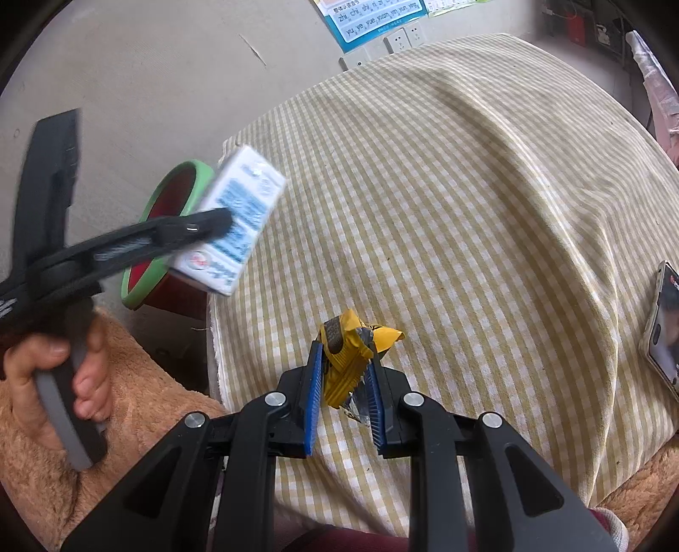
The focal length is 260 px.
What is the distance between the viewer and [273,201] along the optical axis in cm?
19.7

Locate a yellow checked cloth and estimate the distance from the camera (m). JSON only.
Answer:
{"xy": [467, 191], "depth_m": 0.159}

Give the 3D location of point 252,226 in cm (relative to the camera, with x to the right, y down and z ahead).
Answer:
(-6.6, -4.5, 18.5)

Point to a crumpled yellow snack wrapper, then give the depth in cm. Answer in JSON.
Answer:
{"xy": [348, 361], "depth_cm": 10.6}

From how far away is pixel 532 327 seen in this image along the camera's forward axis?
0.116m

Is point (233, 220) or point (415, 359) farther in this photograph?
point (233, 220)

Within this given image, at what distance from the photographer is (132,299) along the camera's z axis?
25.5cm

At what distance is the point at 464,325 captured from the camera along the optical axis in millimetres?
134

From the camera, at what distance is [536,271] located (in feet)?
0.401

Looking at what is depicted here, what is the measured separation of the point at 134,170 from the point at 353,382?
23.31 inches

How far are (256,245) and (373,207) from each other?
0.111 m

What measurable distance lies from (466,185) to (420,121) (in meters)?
0.091

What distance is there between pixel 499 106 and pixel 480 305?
0.198 meters

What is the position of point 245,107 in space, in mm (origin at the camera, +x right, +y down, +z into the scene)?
(-210, -397, 450)

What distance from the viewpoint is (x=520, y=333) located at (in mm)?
118

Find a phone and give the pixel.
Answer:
(664, 327)

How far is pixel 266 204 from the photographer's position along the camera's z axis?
0.630 ft

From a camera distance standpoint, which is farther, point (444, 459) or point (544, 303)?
point (544, 303)

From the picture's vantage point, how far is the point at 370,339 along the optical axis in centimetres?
10.9

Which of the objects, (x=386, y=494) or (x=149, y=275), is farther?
(x=149, y=275)
